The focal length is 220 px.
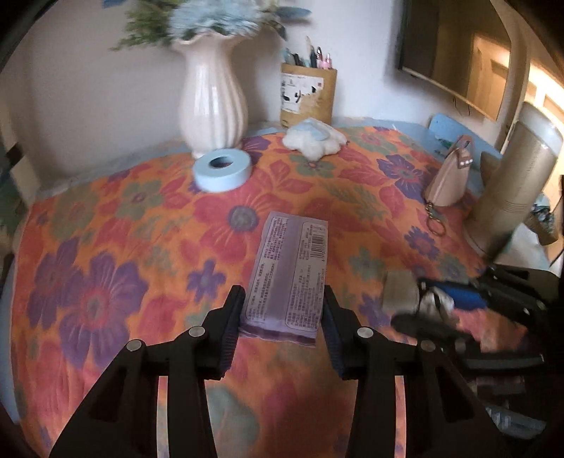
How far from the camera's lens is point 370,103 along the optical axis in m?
0.430

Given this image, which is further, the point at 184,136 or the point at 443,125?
the point at 443,125

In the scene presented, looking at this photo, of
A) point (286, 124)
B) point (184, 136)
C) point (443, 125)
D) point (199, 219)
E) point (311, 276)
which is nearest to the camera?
point (311, 276)

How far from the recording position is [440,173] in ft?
0.657

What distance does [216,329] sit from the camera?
3.06 inches

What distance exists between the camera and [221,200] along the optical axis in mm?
219

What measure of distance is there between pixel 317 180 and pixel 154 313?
0.218 metres

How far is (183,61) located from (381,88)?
0.447 m

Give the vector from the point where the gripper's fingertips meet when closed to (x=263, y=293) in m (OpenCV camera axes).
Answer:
(-0.008, -0.006, -0.025)

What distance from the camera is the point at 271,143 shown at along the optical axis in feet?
0.983

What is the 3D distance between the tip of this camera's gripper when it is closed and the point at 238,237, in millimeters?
75

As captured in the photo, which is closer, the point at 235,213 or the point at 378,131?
the point at 235,213

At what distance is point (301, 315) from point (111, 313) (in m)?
0.152

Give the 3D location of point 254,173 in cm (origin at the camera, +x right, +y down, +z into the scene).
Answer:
(-3.0, -7.3, 25.0)

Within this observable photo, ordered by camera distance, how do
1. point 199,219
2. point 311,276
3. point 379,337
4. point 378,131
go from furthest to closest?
point 378,131, point 199,219, point 311,276, point 379,337

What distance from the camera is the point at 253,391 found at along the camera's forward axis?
108mm

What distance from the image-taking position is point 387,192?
0.802 feet

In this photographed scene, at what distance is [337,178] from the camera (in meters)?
0.255

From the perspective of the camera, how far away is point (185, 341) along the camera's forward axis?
0.067 metres

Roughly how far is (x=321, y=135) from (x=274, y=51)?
0.198 m

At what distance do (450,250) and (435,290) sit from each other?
0.408ft

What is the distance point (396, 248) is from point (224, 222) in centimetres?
16.8

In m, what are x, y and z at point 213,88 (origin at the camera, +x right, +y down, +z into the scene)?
(-0.075, -0.169, 0.199)

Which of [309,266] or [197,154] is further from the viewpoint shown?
[197,154]

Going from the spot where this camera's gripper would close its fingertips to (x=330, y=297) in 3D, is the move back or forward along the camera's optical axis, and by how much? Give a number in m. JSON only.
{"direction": "back", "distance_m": 0.031}

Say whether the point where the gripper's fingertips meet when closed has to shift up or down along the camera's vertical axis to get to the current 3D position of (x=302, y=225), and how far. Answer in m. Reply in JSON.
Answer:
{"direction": "up", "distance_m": 0.041}

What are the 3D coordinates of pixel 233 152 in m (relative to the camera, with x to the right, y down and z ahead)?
(-0.056, -0.102, 0.248)
